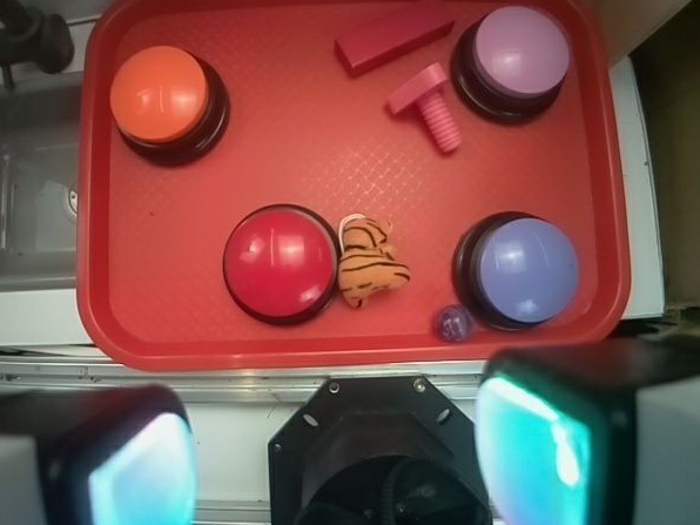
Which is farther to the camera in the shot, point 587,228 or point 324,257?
point 587,228

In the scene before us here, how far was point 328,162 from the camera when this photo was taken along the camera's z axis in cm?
29.0

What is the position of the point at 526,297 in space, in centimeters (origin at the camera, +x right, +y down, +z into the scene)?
(11.7, 2.3, 25.5)

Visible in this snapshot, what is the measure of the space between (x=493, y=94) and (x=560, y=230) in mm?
114

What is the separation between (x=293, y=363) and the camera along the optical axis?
266 mm

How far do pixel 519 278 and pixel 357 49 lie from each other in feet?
0.66

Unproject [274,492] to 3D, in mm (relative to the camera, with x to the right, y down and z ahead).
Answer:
(-51, 156, 252)

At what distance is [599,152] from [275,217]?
0.822 feet

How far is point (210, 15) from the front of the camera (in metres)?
0.30

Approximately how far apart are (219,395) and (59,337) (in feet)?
0.43

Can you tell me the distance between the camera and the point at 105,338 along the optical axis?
261mm

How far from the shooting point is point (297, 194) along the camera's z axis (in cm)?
28.8

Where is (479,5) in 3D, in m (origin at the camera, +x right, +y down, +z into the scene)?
(0.105, -0.208, 0.305)

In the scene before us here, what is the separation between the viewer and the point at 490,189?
11.55 inches

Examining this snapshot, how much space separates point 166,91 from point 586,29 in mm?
321

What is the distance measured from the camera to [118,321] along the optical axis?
0.28m

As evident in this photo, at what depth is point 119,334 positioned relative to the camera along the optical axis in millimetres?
269

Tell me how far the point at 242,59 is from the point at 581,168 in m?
0.28

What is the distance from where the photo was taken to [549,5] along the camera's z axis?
301 mm

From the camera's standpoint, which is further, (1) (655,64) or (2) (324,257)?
(1) (655,64)
